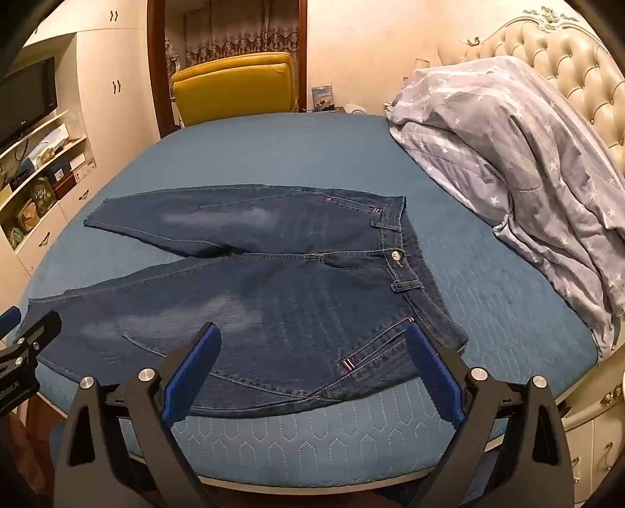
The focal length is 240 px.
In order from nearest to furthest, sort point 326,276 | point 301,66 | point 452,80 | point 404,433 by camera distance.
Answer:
point 404,433, point 326,276, point 452,80, point 301,66

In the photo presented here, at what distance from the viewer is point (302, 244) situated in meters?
0.427

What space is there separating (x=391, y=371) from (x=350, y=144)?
2.861ft

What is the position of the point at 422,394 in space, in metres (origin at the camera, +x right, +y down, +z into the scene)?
(0.136, 0.170, 0.248)

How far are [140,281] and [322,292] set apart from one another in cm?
33.8

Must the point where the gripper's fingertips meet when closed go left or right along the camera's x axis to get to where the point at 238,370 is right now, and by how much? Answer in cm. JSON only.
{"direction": "left", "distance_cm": 9.8}

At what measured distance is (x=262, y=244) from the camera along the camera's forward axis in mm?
425

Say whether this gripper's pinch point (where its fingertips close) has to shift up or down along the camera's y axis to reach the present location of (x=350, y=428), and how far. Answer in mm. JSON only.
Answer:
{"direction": "down", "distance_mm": 155}

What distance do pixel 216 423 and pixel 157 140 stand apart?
2.902 metres

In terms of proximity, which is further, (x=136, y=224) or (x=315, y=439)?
(x=136, y=224)

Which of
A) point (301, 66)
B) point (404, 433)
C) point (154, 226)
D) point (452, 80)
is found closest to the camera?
point (404, 433)

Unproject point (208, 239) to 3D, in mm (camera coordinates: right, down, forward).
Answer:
(-208, -41, 432)

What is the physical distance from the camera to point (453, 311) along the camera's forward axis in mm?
339

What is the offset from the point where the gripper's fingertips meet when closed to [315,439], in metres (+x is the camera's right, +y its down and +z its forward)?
(-0.001, 0.164, 0.086)

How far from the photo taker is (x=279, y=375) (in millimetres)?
270

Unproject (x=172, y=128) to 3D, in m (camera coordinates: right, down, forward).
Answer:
(-1.681, -1.546, 2.143)

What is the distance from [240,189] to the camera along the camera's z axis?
59.1cm

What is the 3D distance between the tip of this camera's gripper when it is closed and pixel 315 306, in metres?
0.213

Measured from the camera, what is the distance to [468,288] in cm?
37.1

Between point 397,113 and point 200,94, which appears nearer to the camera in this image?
point 397,113

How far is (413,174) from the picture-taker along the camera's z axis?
27.88 inches

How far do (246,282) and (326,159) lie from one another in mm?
559

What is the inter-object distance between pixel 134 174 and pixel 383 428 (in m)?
1.172

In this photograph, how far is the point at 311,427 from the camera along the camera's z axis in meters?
0.226

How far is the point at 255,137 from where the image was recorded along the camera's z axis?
0.967 meters

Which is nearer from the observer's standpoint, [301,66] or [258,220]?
[258,220]

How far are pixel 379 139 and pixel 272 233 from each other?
82.7 cm
